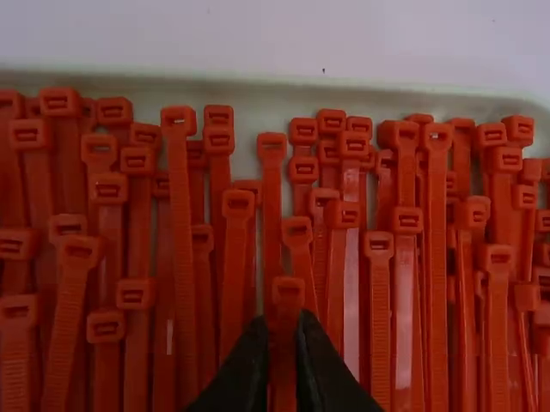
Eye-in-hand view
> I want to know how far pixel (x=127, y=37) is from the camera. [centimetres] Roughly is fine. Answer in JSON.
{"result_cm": 11}
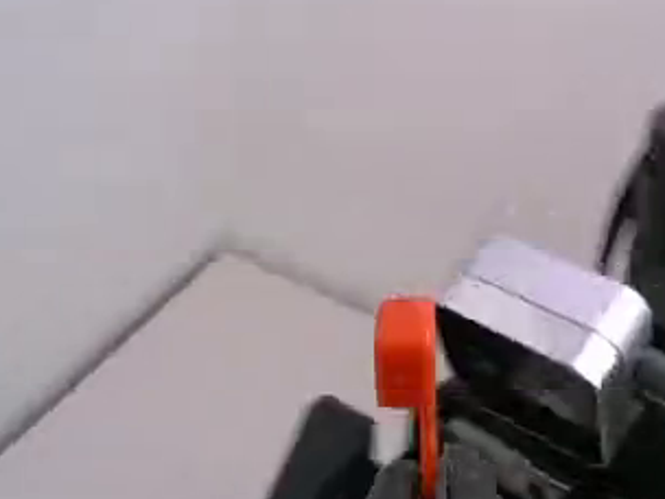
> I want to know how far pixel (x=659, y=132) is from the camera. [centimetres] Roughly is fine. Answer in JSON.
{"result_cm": 24}
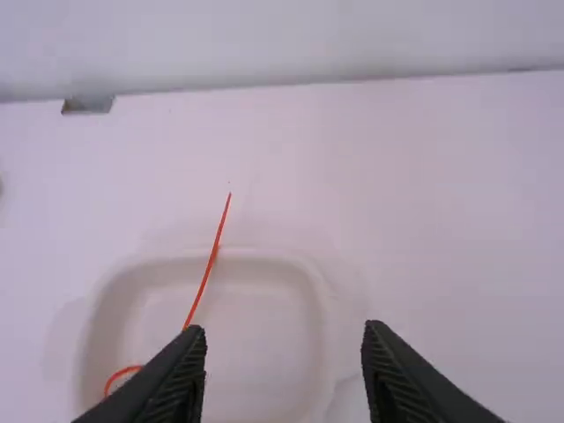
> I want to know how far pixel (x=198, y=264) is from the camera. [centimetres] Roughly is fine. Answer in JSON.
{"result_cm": 31}
